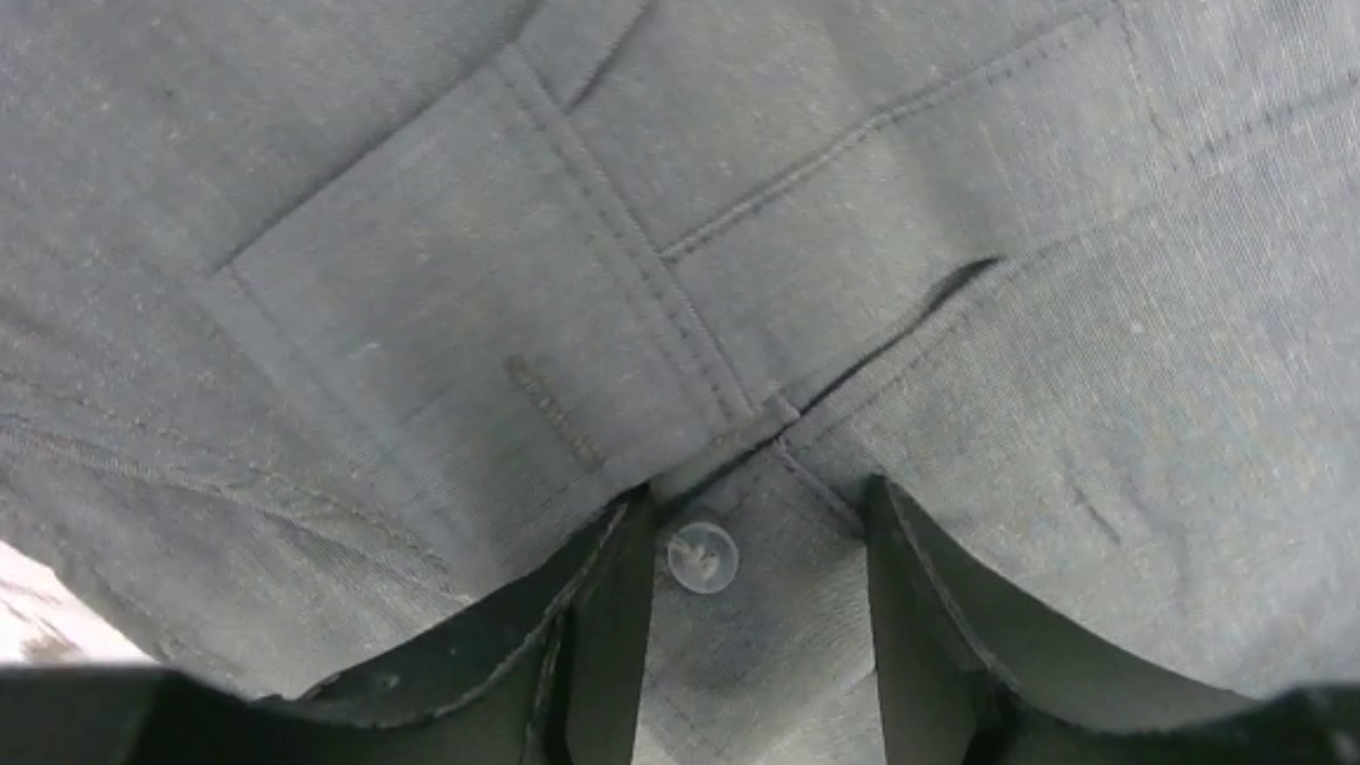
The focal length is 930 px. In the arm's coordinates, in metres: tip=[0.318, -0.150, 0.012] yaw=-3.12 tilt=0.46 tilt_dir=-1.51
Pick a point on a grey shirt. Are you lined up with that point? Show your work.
Grey shirt: at (474, 295)
Where the gripper would land: (755, 507)
Gap right in the image ≈ -0.038 m
Gap up in the image ≈ 0.038 m
Image right, in the arm's axes = (cos(yaw), sin(yaw)) = (cos(-3.12), sin(-3.12)) = (-1.000, -0.022)
Image up, in the arm's axes = (-sin(yaw), cos(yaw)) = (0.022, -1.000)
Move = gap right × image right + gap up × image up = -0.038 × (-1.000, -0.022) + 0.038 × (0.022, -1.000) = (0.039, -0.037) m
New position = tip + move = (0.318, -0.150) + (0.039, -0.037) = (0.357, -0.187) m
Distance to move = √(0.039² + (-0.037)²) = 0.054 m
Lined up (within 0.02 m)? 0.054 ≥ 0.02, so no
